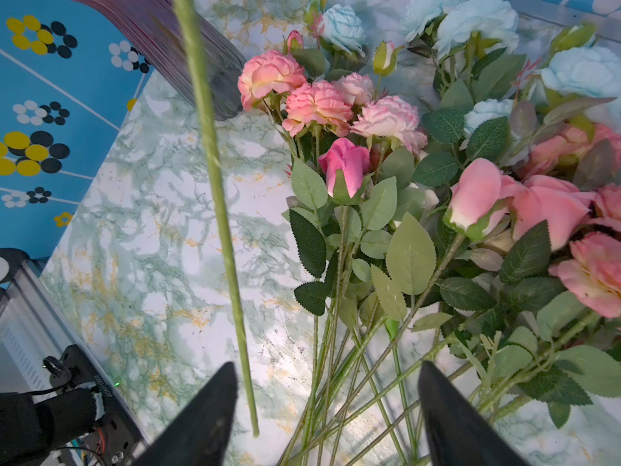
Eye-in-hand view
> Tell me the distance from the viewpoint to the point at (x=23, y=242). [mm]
503 millimetres
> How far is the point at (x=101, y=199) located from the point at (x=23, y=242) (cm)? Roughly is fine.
18 centimetres
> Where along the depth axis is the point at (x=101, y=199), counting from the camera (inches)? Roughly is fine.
18 inches
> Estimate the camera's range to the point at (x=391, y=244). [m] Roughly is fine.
0.24 metres
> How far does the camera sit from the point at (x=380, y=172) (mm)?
275 millimetres
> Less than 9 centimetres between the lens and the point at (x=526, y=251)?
nope
